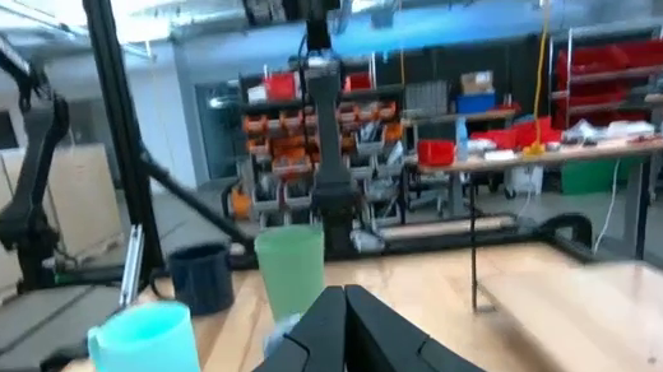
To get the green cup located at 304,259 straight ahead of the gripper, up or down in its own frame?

down

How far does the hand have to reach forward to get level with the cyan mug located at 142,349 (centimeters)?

20.1 centimeters

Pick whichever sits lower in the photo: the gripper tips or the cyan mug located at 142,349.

the cyan mug located at 142,349

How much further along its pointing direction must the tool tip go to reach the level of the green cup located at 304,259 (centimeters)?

33.5 centimeters

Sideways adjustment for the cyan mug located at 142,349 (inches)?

left 5.9 inches

